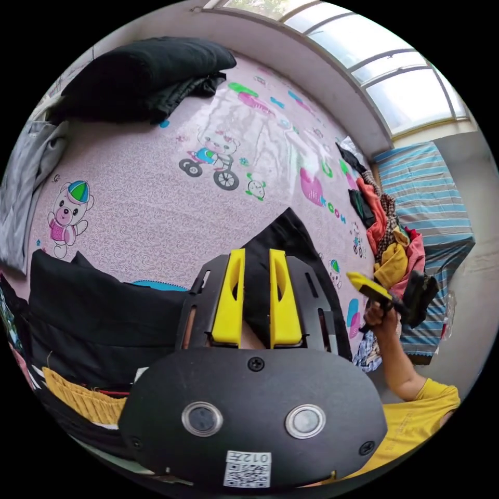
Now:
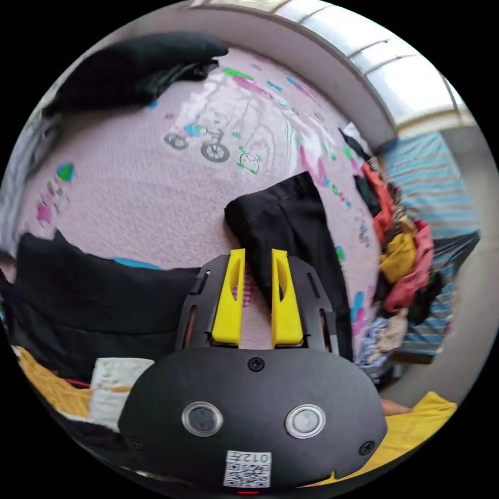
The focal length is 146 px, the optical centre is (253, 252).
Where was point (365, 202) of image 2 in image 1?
[359, 215]
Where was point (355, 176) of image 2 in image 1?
[350, 190]
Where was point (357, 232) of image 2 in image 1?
[352, 245]
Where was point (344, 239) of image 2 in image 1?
[339, 252]
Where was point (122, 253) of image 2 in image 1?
[150, 277]
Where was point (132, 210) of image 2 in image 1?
[155, 237]
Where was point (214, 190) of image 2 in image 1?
[227, 217]
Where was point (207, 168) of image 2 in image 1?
[220, 196]
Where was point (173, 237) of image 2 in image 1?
[194, 261]
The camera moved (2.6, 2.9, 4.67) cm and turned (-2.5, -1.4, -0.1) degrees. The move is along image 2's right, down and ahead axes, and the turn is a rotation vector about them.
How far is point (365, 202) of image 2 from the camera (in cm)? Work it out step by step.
In image 1: (359, 215)
Lens distortion: too large to triangulate
Depth by eye ≈ 64.9 cm
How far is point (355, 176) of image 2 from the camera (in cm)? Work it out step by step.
In image 1: (350, 190)
Lens distortion: too large to triangulate
Depth by eye ≈ 61.2 cm
